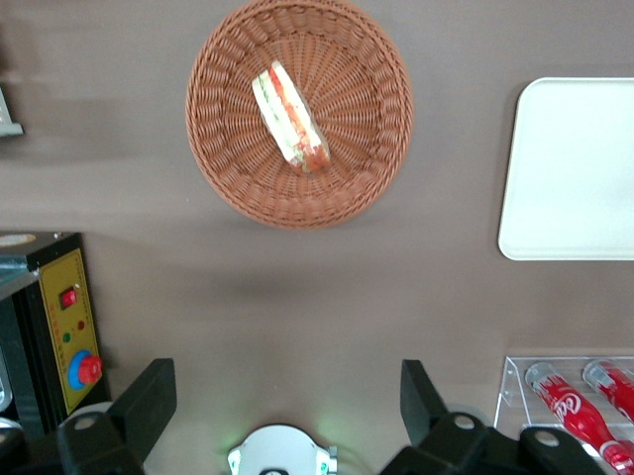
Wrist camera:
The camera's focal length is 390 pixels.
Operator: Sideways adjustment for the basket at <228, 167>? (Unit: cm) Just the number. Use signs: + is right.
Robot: -11.5
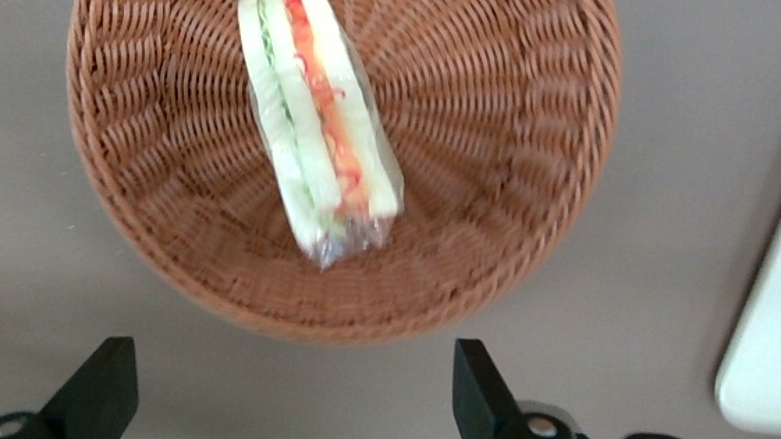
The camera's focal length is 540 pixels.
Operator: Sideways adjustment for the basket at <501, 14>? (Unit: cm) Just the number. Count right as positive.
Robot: 10.7
